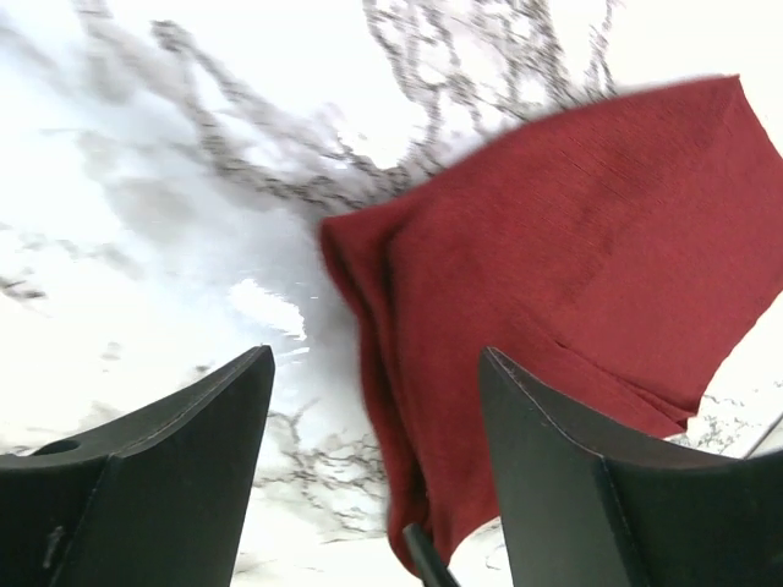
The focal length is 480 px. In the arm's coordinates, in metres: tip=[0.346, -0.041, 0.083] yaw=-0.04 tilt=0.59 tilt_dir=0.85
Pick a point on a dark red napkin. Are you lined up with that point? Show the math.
Dark red napkin: at (604, 245)
Going straight down, the gripper lands at: (318, 282)
Error right in the image ≈ 0.155 m
Error up in the image ≈ -0.002 m
Image right, in the arm's axes = (cos(yaw), sin(yaw)) = (cos(-0.04), sin(-0.04)) = (0.999, -0.040)
Image up, in the arm's axes = (-sin(yaw), cos(yaw)) = (0.040, 0.999)
Move = error right · image right + error up · image up = 0.155 · (0.999, -0.040) + (-0.002) · (0.040, 0.999) = (0.155, -0.008) m
Goal = tip + move = (0.346, -0.041) + (0.155, -0.008) = (0.501, -0.049) m
Length of the move = √(0.155² + (-0.008)²) = 0.155 m
Lined up (within 0.02 m)? 0.155 ≥ 0.02, so no
